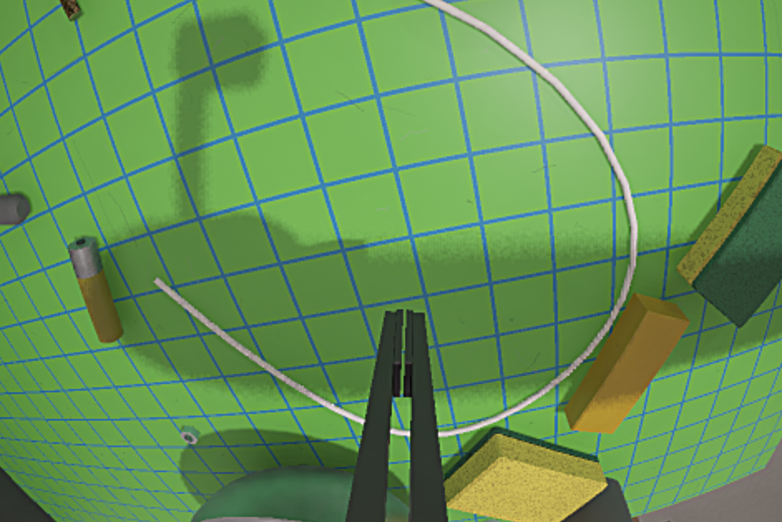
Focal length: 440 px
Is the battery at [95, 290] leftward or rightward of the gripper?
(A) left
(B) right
(A) left
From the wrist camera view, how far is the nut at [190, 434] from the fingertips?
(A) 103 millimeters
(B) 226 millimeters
(B) 226 millimeters
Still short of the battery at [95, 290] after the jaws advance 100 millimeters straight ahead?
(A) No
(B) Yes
(A) No
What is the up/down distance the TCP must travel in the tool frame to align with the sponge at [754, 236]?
up 20 millimeters
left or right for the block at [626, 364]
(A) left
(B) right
(B) right
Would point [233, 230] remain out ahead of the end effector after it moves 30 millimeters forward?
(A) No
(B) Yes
(B) Yes
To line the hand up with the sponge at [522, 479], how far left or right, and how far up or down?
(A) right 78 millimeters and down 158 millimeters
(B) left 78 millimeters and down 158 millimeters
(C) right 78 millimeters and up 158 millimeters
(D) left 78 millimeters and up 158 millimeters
(A) right 78 millimeters and down 158 millimeters
